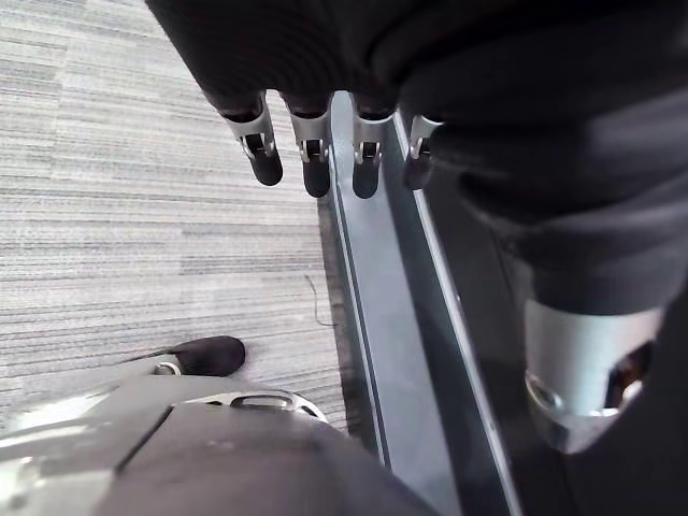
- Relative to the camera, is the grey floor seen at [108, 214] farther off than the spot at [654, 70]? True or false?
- true
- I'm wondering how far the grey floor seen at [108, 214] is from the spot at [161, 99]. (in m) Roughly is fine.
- 0.28 m
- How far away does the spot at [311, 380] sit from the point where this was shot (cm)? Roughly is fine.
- 59 cm
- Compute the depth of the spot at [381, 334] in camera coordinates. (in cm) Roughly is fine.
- 52 cm
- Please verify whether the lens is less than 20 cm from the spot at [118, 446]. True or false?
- true
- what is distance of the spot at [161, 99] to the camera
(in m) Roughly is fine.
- 0.67 m
